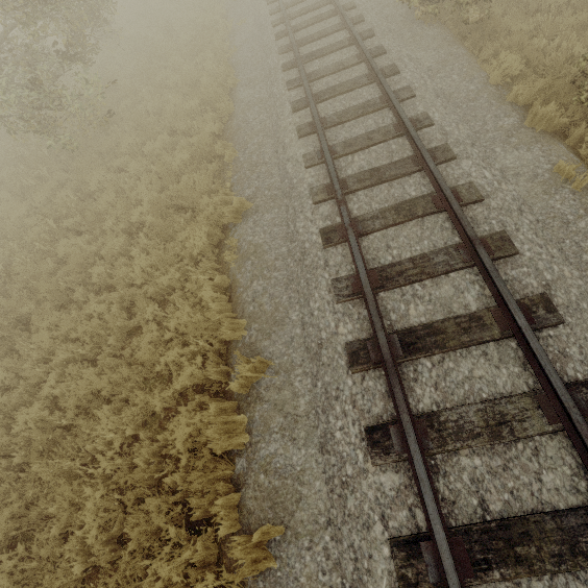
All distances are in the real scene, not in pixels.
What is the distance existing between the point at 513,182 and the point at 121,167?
9.84 m

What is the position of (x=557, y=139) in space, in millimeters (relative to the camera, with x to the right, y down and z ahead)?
(4497, -2643, 5430)

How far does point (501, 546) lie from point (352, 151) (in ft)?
19.6

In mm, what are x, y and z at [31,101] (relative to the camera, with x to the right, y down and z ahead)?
(-6960, -5133, 9042)

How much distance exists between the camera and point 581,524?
113 inches

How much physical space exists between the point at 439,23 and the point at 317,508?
10.8 meters

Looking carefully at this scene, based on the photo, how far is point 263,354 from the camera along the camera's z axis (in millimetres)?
4926

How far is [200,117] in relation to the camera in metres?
9.77

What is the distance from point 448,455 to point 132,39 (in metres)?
18.8

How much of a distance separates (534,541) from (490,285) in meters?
2.61

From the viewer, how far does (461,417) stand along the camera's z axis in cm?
354

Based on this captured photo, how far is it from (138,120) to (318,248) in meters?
9.03

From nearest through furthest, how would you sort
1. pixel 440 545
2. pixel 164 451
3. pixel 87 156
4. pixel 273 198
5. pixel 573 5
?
pixel 440 545 → pixel 164 451 → pixel 273 198 → pixel 573 5 → pixel 87 156

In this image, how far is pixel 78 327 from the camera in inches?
245

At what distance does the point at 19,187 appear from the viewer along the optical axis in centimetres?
1059

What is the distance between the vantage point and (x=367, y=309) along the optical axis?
4.49 meters

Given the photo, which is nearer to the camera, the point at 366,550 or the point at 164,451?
the point at 366,550

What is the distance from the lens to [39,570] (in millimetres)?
4645

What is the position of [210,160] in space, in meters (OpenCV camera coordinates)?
(-2.23, -3.60, 8.94)

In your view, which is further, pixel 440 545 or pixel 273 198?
pixel 273 198

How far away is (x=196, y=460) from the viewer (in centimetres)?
478

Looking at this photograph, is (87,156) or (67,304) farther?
(87,156)

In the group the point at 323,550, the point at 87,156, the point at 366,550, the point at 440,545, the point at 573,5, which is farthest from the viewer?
the point at 87,156
